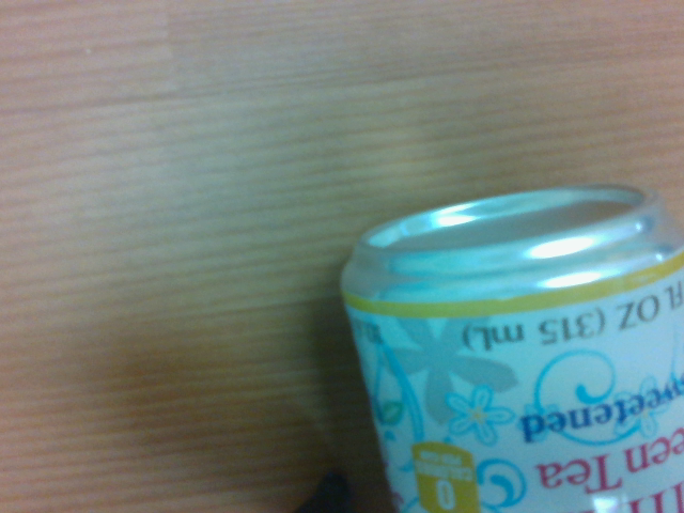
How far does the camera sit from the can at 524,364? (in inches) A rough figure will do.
Looks like 3 inches.
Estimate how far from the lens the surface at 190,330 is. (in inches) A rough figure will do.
The surface at 190,330 sits about 4 inches away.
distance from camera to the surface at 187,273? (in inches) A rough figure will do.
Close to 4 inches.
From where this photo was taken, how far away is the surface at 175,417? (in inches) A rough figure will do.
About 4 inches.
